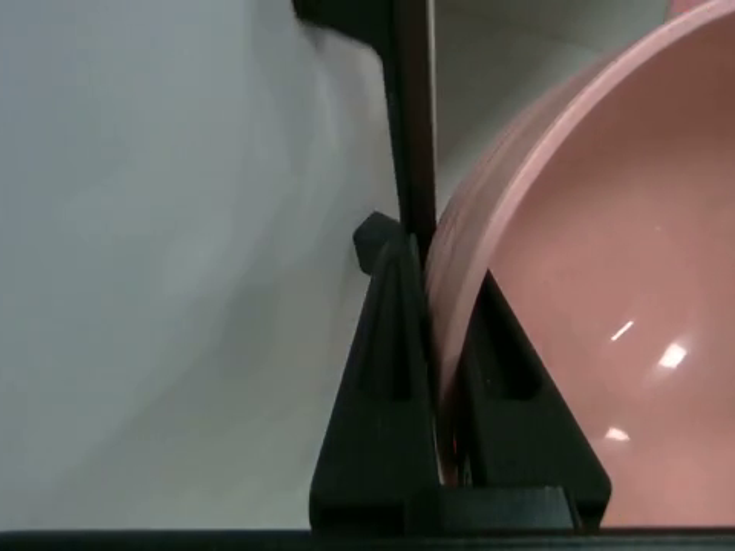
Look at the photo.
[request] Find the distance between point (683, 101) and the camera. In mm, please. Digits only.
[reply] 117
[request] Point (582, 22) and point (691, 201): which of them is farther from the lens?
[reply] point (582, 22)
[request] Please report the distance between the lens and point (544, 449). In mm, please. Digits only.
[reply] 69
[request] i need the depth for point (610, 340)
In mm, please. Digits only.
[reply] 153
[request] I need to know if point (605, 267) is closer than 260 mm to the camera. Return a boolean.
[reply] true
